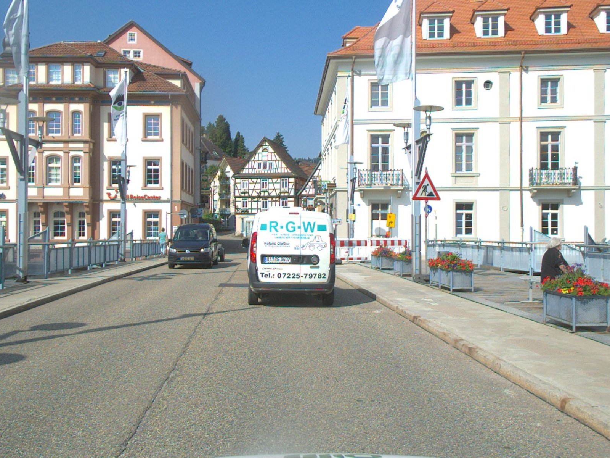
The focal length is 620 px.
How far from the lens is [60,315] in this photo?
11002 millimetres

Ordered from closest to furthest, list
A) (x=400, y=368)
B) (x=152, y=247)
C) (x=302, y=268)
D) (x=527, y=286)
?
(x=400, y=368) → (x=302, y=268) → (x=527, y=286) → (x=152, y=247)

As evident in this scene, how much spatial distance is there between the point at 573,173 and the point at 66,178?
104 ft

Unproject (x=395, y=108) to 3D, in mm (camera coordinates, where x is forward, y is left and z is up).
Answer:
(33689, -4941, 6296)

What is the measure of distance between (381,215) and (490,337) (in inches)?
1021

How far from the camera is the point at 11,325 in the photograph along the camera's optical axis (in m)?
9.66

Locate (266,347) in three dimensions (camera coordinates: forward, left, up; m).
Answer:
(7.85, 0.49, -1.44)

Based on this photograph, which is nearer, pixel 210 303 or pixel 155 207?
pixel 210 303

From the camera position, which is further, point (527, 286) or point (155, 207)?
point (155, 207)

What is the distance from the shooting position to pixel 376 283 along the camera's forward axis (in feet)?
54.3

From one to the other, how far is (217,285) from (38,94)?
103 ft

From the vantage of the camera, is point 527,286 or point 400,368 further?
point 527,286

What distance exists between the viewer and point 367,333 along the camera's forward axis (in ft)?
29.5

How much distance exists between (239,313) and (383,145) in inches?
960

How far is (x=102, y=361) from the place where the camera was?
6.95m

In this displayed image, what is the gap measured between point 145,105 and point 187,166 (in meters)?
6.08

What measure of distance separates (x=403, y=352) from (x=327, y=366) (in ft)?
4.07

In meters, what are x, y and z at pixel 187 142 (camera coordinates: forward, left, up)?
(47.25, 9.05, 6.36)

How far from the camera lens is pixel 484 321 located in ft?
31.1

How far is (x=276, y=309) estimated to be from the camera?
37.9 feet

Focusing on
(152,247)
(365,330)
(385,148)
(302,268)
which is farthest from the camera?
(385,148)

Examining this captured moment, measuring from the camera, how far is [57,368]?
21.7ft

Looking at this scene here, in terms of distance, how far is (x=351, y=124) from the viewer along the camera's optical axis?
111 feet
